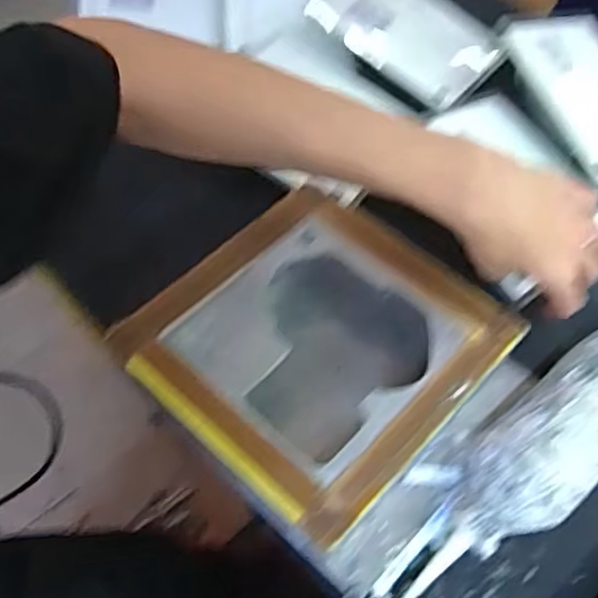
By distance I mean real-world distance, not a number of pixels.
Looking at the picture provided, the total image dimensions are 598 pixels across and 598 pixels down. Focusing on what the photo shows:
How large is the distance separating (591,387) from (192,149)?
0.288 metres

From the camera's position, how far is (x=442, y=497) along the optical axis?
0.432 meters

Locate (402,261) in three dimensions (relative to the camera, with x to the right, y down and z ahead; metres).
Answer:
(0.082, -0.028, 0.476)

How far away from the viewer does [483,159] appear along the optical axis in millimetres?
381

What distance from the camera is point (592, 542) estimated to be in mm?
409

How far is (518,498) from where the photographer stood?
1.224 ft

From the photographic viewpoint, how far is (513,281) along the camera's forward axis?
1.571 feet

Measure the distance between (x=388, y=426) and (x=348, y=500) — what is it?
5.4cm

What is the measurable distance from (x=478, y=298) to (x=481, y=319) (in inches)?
0.67

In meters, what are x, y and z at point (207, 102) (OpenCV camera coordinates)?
(-0.047, -0.110, 0.381)

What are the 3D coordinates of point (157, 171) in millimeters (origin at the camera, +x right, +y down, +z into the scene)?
(-118, -111, 600)

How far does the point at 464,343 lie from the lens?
1.420 ft

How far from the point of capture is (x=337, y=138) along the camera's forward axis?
1.250 ft

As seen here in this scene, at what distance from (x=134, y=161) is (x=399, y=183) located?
298mm

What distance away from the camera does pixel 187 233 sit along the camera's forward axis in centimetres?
60.9

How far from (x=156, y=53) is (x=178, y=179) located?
0.221m

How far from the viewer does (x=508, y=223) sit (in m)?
0.389
